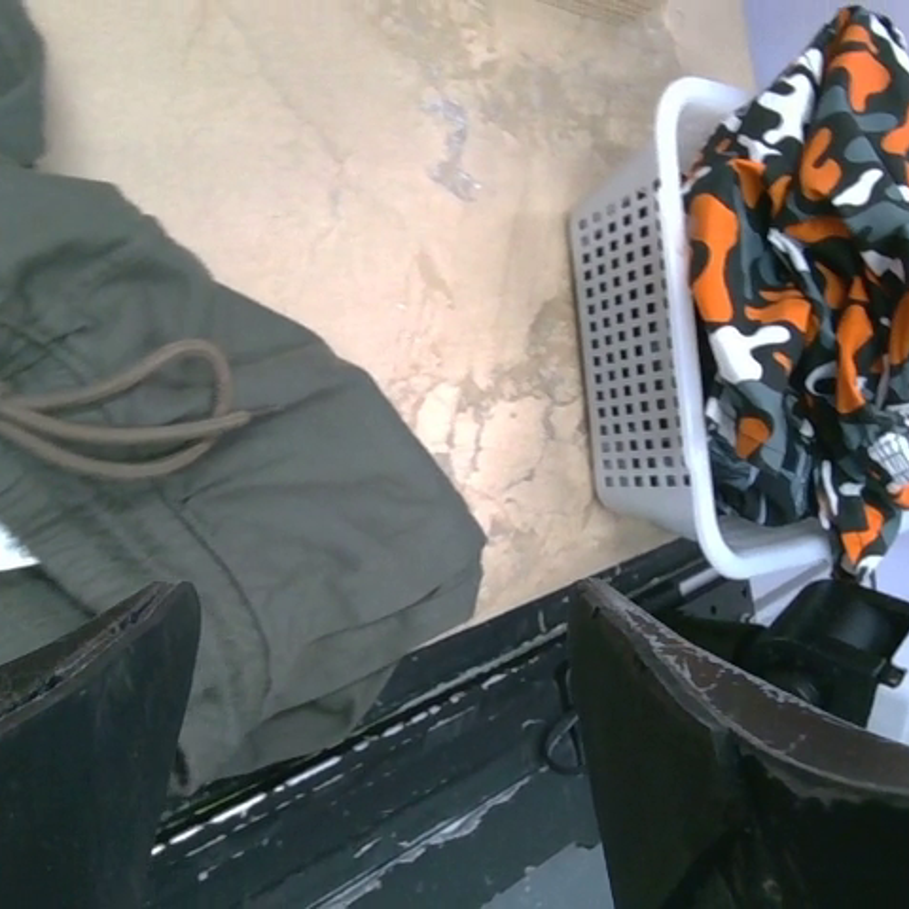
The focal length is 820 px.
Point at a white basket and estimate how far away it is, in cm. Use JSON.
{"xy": [631, 247], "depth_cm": 44.6}
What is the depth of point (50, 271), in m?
0.246
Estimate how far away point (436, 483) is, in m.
0.382
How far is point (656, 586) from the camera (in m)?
0.539
